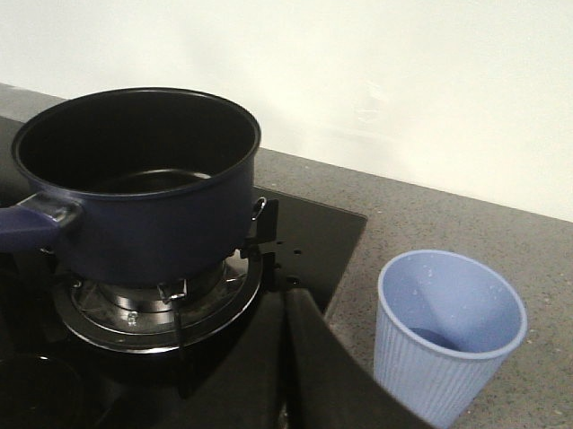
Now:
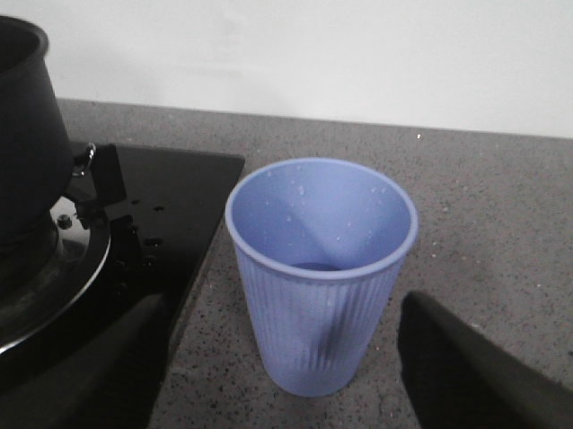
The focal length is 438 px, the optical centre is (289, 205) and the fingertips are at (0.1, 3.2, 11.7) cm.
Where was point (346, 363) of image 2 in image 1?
[445, 419]
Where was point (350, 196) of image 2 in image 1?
[470, 287]
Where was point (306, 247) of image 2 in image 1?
[424, 316]
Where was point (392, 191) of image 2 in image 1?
[507, 292]
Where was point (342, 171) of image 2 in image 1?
[467, 266]
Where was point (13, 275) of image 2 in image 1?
[199, 289]
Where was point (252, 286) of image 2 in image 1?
[389, 344]
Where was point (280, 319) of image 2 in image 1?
[405, 374]
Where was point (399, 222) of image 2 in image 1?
[510, 318]
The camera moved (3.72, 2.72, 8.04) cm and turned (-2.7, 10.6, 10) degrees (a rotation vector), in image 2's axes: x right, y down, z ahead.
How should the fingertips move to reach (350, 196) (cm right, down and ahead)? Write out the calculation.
Same point in image 1: (470, 287)
Lens distortion: small
Corrected for the turn = (470, 287) rotated by (2.7, -10.6, -10) degrees = (389, 238)
Shift in y = 238 - 196 = 42 px
Pixels from centre = 238 - 205 = 33 px
Depth = (focal length * move down - pixels from centre * move ahead) / shift = (438 * 2.72 - 33 * 8.04) / 42 = (1191.36 - 265.32) / 42 = 926.04 / 42 = 22.0 cm
Right of the camera = (x - centre x) * depth / focal length = (350 - 289) * 22.0 / 438 = 3.1 cm
Down from the camera = (y - centre y) * depth / focal length = (196 - 205) * 22.0 / 438 = -0.5 cm
Offset = (right, down, depth) - fingertips = (3.1, -0.5, 22.0) - (0.1, 3.2, 11.7) = (3.0, -3.7, 10.3) cm
If I closed now, would that point be between the fingertips? no
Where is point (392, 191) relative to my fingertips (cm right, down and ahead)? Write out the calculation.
Same point in image 1: (507, 292)
Lens distortion: small
Corrected for the turn = (507, 292) rotated by (2.7, -10.6, -10) degrees = (422, 236)
Shift in y = 236 - 191 = 45 px
Pixels from centre = 236 - 205 = 31 px
Depth = (focal length * move down - pixels from centre * move ahead) / shift = (438 * 2.72 - 31 * 8.04) / 45 = (1191.36 - 249.24) / 45 = 942.12 / 45 = 20.9 cm
Right of the camera = (x - centre x) * depth / focal length = (392 - 289) * 20.9 / 438 = 4.9 cm
Down from the camera = (y - centre y) * depth / focal length = (191 - 205) * 20.9 / 438 = -0.7 cm
Offset = (right, down, depth) - fingertips = (4.9, -0.7, 20.9) - (0.1, 3.2, 11.7) = (4.8, -3.9, 9.2) cm
If I closed now, would that point be between the fingertips? no
